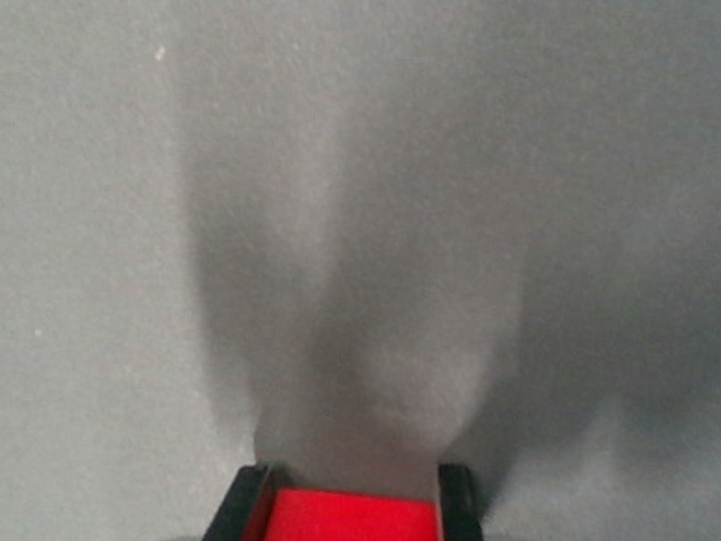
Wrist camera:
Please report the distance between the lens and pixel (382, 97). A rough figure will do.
About 14 cm from the camera.
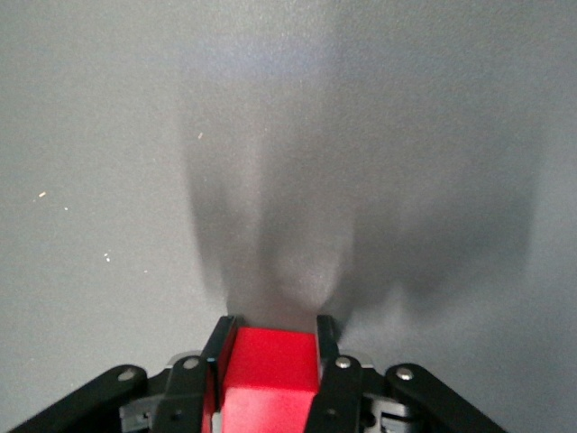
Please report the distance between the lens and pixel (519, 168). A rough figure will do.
About 13 cm from the camera.
